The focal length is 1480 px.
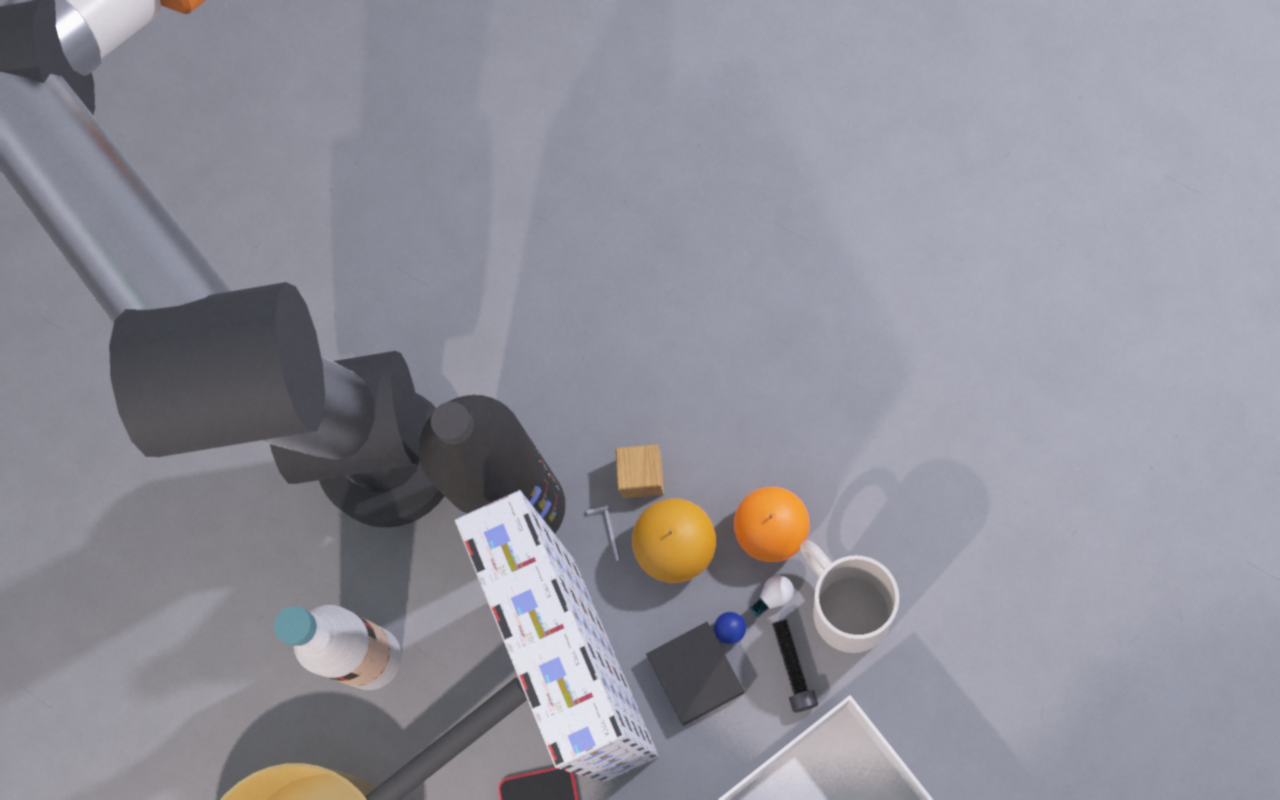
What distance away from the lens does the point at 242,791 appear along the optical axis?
4.284 ft

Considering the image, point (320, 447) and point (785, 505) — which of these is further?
point (785, 505)

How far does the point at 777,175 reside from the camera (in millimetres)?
1505

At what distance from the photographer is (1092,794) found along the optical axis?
4.289 feet

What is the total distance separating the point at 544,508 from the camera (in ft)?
4.387

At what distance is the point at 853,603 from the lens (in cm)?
137.1

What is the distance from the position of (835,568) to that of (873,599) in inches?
3.51

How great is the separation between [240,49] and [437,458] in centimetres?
66.7

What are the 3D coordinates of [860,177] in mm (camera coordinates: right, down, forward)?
(223, -225, 1495)

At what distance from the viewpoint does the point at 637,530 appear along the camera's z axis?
1356mm

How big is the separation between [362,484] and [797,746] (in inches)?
18.47

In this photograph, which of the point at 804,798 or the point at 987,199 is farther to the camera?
the point at 987,199

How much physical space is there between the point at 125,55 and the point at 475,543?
0.825 meters

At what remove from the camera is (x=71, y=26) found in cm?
114.3

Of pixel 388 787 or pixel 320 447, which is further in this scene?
pixel 388 787

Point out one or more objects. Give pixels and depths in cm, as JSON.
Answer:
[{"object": "ball", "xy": [730, 628], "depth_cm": 135.0}, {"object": "box", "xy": [695, 673], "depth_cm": 134.9}]

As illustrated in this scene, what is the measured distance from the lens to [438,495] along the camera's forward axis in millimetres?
1422

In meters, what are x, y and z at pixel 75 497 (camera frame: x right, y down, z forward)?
(-0.565, 0.098, 1.481)
